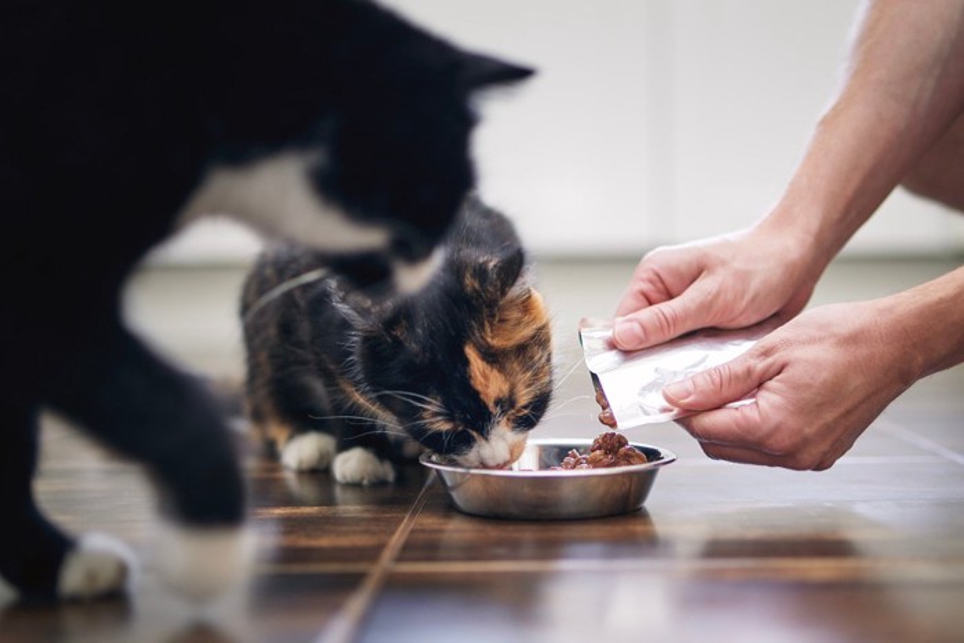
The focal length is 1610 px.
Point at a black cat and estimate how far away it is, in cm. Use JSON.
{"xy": [400, 358], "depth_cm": 101.8}
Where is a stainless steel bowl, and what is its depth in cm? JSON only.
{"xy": [550, 483], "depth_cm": 92.6}
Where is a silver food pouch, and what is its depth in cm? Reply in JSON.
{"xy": [656, 368], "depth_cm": 99.6}
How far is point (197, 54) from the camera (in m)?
0.733
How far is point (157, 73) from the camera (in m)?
0.719
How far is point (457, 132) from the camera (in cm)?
82.0
